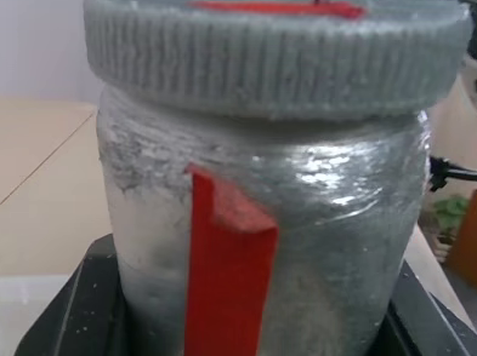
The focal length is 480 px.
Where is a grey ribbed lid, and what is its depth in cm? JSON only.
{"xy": [276, 40], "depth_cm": 4.9}
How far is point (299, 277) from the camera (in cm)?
5.7
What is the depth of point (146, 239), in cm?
6.0
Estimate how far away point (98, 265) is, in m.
0.07
